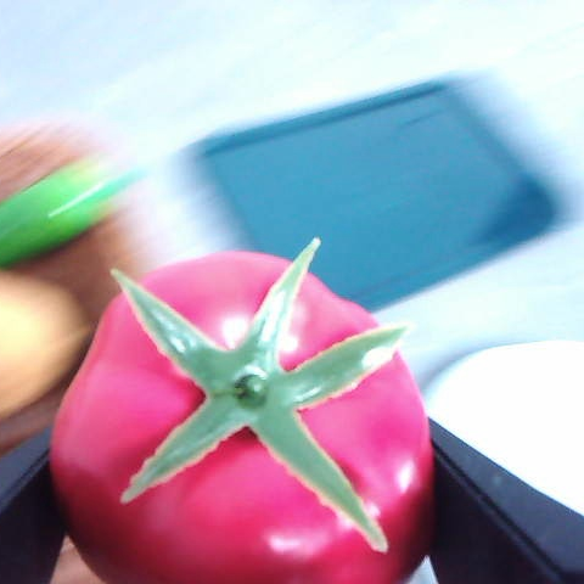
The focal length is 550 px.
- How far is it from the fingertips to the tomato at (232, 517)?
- My estimate: 0.032 metres.
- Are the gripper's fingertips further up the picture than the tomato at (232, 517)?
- Yes.
